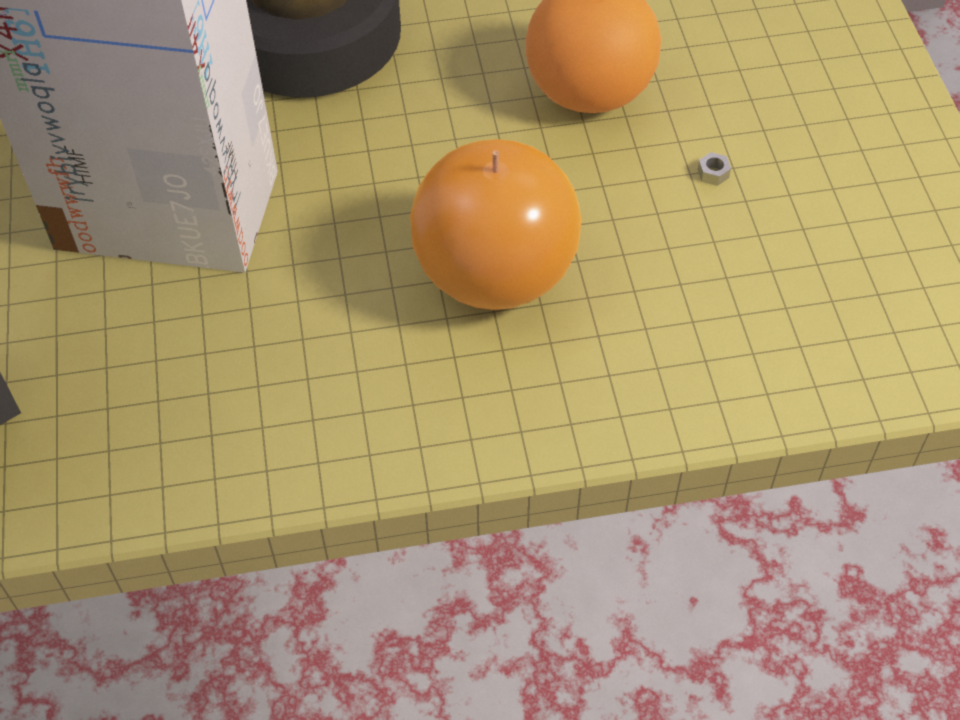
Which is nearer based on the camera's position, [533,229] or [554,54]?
[533,229]

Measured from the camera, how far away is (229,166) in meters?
0.563

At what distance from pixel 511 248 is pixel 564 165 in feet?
0.354

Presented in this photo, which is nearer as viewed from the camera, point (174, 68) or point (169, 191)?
point (174, 68)

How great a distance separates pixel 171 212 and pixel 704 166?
23.5 cm

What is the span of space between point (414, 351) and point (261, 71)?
16.6cm

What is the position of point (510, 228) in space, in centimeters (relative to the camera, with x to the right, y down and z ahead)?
(1.2, -5.1, 54.4)

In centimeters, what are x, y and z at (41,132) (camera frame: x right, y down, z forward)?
(-17.2, -8.9, 55.1)

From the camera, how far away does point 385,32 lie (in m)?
0.659

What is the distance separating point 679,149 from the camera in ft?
2.118

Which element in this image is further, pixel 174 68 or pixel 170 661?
pixel 170 661

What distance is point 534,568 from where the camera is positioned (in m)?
1.463

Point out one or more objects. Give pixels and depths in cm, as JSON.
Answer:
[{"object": "nut", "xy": [714, 163], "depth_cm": 63.6}]

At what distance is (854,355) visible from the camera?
1.898ft

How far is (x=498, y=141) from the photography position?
56.8cm

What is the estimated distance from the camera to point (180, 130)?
53.7 centimetres

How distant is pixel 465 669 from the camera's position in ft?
4.594

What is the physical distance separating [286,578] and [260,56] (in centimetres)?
89.9
